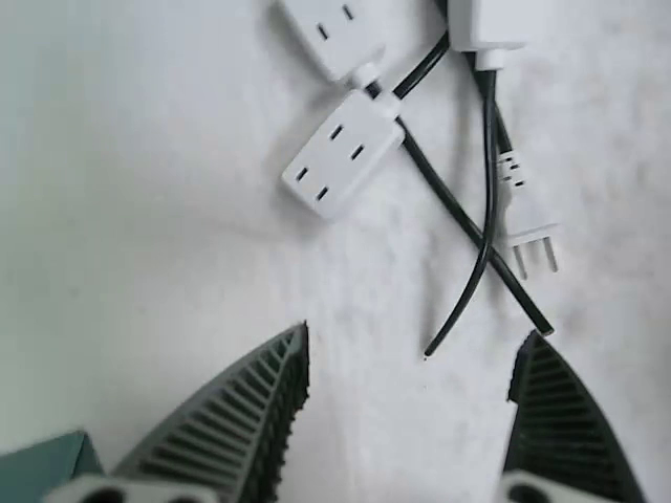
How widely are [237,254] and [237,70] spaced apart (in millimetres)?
84

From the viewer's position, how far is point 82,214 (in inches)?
9.39

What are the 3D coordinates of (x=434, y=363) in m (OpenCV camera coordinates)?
(0.045, 0.051, 0.218)

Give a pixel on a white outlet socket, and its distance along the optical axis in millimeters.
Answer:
[341,161], 197 millimeters

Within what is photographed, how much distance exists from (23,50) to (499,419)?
0.949 feet

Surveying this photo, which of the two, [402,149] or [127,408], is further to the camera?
[127,408]

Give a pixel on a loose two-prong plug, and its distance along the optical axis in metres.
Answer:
(527, 213), 0.194 metres

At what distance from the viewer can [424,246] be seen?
0.696ft

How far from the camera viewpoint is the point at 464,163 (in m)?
0.20

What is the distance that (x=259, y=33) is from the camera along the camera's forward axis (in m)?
0.21

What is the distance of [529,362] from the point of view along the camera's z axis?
105mm

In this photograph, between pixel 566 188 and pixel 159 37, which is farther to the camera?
pixel 159 37

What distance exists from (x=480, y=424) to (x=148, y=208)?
0.19m

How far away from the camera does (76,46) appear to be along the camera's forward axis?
0.23 m

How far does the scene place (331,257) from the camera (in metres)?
0.22

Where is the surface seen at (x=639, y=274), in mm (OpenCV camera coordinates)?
(126, 9, 199)

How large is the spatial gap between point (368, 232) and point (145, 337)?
4.97 inches

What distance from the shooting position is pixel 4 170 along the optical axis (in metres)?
0.24

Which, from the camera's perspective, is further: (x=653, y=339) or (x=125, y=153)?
(x=125, y=153)
